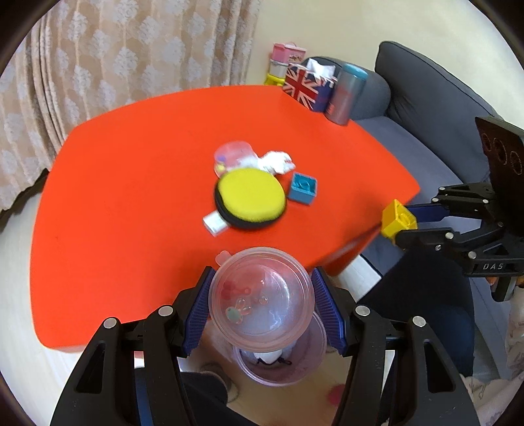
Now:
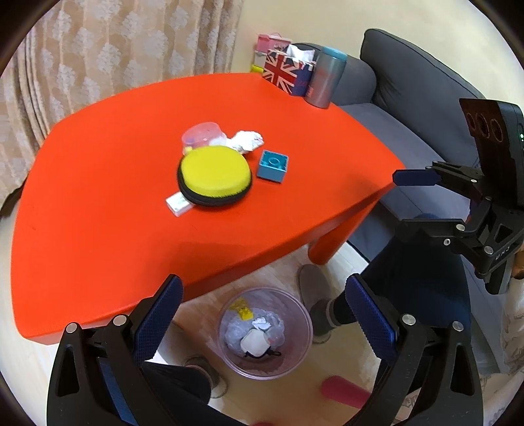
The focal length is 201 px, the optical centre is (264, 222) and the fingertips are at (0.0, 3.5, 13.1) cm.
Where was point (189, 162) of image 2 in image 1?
[227, 184]
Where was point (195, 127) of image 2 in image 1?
[226, 145]
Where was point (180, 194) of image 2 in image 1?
[217, 214]
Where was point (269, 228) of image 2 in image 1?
[301, 250]
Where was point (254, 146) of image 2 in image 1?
[286, 169]
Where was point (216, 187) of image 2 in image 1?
[255, 211]
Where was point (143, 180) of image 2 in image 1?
[175, 196]
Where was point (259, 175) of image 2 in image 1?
[290, 196]
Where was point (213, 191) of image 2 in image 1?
[252, 214]
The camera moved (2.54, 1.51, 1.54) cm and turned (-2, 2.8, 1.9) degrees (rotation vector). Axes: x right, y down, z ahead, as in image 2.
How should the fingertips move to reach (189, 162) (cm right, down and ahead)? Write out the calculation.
Same point in image 1: (227, 184)
Lens distortion: too large to triangulate
Estimated depth ≈ 18.4 cm
Right of the camera ≈ -7.4 cm
Down from the camera ≈ -5.9 cm
From the fingertips = (right, down, depth) - fingertips = (-7.4, -5.9, 18.4) - (0.0, 3.5, 13.1) = (-7.4, -9.4, 5.3) cm
Would closing now pinch that exact spot? no
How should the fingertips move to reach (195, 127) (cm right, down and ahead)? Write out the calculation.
Same point in image 1: (226, 145)
Lens distortion: too large to triangulate
Estimated depth ≈ 23.4 cm
Right of the camera ≈ -9.2 cm
Down from the camera ≈ -12.5 cm
From the fingertips = (right, down, depth) - fingertips = (-9.2, -12.5, 23.4) - (0.0, 3.5, 13.1) = (-9.2, -16.0, 10.3) cm
Would closing now pinch that exact spot? no
